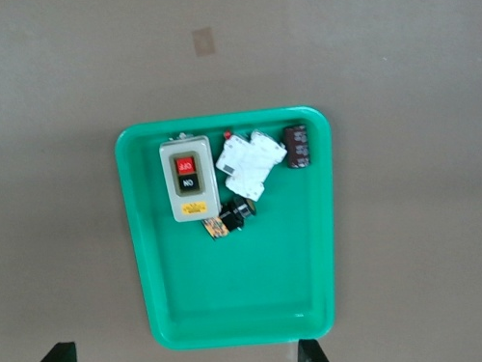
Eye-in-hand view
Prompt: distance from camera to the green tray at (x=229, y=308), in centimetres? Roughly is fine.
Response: approximately 56 centimetres

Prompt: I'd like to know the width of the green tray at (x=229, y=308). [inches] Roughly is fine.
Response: approximately 10 inches

